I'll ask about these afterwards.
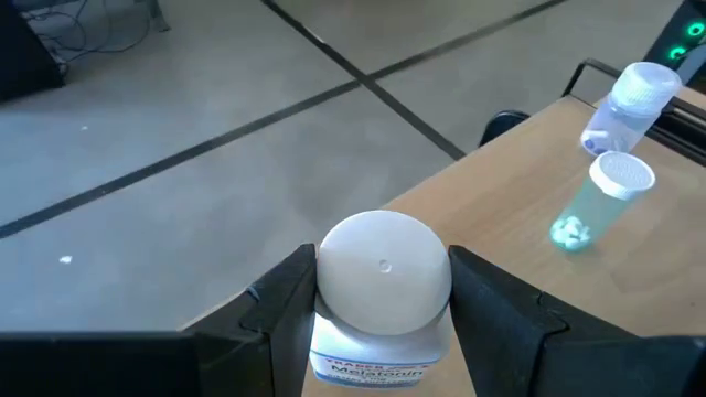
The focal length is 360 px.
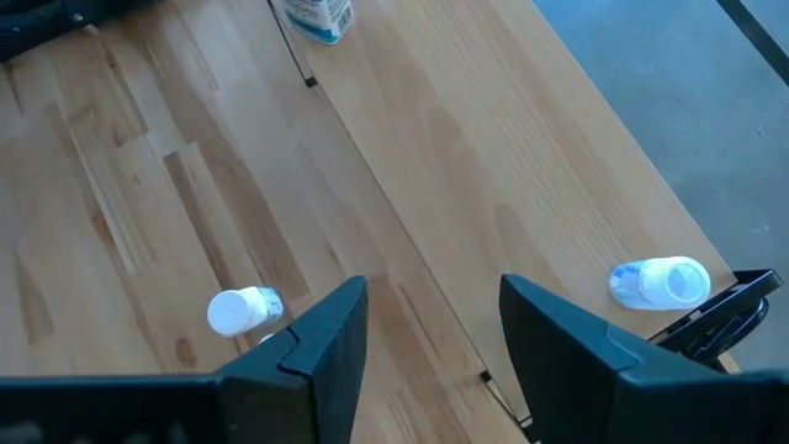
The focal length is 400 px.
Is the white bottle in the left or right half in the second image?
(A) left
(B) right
(B) right
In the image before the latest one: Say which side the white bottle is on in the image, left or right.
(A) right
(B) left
(A) right
